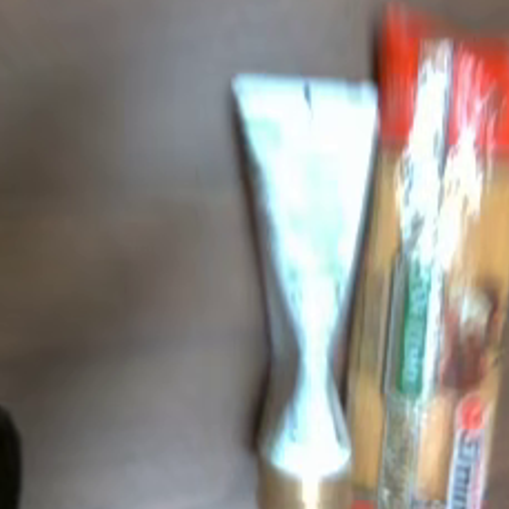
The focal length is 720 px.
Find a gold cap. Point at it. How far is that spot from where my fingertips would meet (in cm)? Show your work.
Where the fingertips would meet: pixel (263, 446), depth ≈ 9.5 cm
Gold cap: pixel (305, 498), depth ≈ 32.9 cm
Ahead = object depth - fingertip depth = 32.9 - 9.5 = 23.4 cm
Right of the fingertips ≈ 1.7 cm
Down from the fingertips ≈ 10.7 cm
Distance = sqrt(ahead^2 + right^2 + down^2) = sqrt(23.4^2 + 1.7^2 + 10.7^2) = 25.8 cm
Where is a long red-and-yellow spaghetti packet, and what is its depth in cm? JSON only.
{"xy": [447, 301], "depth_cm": 34.5}
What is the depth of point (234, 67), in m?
0.347
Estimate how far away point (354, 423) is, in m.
0.352
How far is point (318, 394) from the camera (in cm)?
32.1
